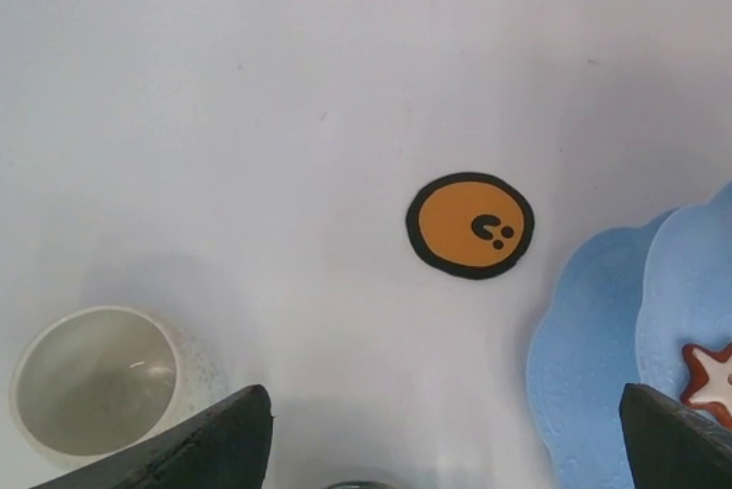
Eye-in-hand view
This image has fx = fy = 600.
Asked to hand over the left-hand one of the two as seen in the picture, which would you give, the white mug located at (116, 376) or the star cookie?
a: the star cookie
b: the white mug
b
In an upside-down mirrored copy of this picture, flipped only top to bottom, which half holds the star cookie: left or right?
a: right
b: left
a
Should someone behind the camera, looking the same way, grab the white mug with their right or left hand if they want to reach across their body?
a: left
b: right
b
